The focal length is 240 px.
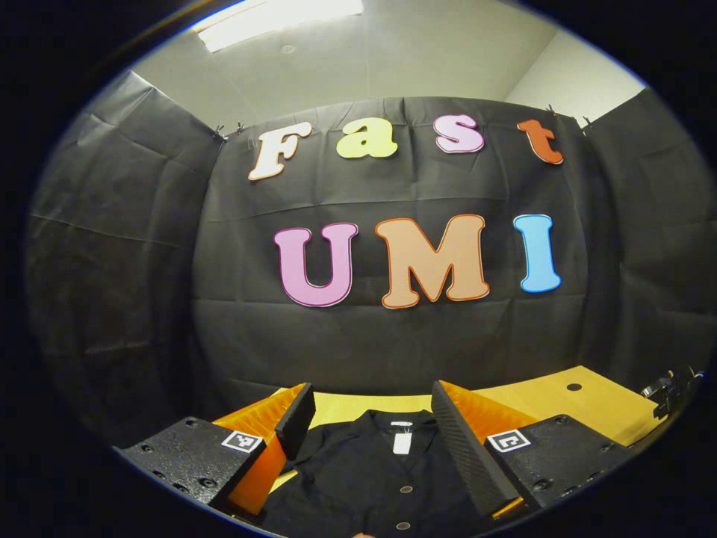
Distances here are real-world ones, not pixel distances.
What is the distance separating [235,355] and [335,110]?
1.264 meters

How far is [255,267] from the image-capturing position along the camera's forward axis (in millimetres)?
829

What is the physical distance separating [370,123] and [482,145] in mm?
453

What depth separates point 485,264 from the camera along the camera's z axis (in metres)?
0.641

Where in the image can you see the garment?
(353, 486)

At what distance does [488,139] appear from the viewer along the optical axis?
65.5cm

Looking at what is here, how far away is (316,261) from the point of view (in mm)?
781

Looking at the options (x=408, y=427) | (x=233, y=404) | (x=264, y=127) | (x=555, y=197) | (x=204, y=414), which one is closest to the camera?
(x=408, y=427)

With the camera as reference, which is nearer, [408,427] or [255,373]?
[408,427]

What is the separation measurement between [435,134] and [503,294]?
68.7 centimetres

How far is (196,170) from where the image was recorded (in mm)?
838

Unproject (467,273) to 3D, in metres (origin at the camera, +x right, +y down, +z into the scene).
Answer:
(0.325, 0.013, 0.656)

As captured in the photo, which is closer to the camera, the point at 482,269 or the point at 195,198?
the point at 482,269

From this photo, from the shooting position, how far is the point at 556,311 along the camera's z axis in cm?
56.0

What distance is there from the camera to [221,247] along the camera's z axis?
0.882 metres

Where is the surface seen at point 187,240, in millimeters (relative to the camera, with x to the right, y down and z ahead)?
(-759, -145, 843)

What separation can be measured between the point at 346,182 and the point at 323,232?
0.217m

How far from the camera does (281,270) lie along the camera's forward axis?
80.3 centimetres
